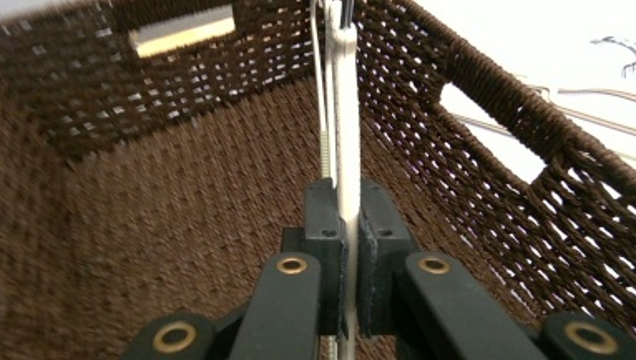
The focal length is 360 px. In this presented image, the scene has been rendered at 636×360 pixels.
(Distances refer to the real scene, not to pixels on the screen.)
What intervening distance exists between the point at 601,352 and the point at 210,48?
0.297 meters

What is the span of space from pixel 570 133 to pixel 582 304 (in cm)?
10.4

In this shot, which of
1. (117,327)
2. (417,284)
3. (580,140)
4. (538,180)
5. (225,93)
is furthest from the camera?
(225,93)

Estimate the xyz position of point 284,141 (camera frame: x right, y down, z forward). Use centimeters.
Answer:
(-2.9, -3.3, 31.1)

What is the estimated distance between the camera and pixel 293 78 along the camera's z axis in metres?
0.353

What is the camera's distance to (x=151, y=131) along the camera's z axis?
0.307 metres

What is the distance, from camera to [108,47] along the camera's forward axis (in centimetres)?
24.5

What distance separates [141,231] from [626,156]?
41.5cm

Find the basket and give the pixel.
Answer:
(158, 204)

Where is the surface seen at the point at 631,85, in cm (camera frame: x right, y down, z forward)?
(32.5, -9.8, 38.6)

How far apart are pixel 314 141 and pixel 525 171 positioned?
0.598 feet

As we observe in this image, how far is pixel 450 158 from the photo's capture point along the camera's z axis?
9.97 inches

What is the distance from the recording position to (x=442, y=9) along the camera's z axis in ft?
1.487

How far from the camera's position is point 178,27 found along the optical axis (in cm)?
33.7

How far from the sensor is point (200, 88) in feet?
1.012

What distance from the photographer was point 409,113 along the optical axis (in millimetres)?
275

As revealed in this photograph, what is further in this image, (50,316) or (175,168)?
(175,168)

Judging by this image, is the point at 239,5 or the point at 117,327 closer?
the point at 117,327
